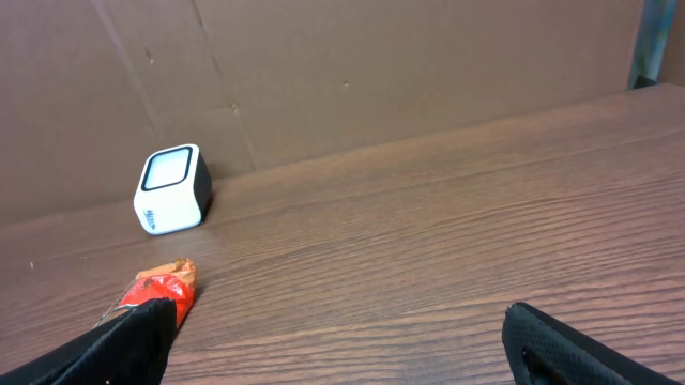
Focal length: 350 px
### In terms of distance to the camera, which is greater: the surface at column 624, row 141 or the surface at column 607, row 251?
surface at column 624, row 141

### Looking at this photo, what's the depth of the surface at column 551, row 205 in m? Just the number.
0.384

### Check whether the distance from the camera to the surface at column 126, row 106 exceeds 1.4 metres. Answer yes or no.
No.

### Using depth, how far is the surface at column 624, row 141 from the surface at column 551, row 205 in m? Just the number.
0.191

### Report the depth value at the surface at column 85, row 60. (Unit: m) Just the number.
0.551

### What's the camera's distance to the surface at column 460, row 141 in m? Just the number.
0.569

### Guess how far the surface at column 680, row 133 is from the lens. (Unit: m) Just the number.
0.457

### How much distance lies between the surface at column 126, row 106 and the surface at column 607, row 251, point to point in m? Just the number.
0.696

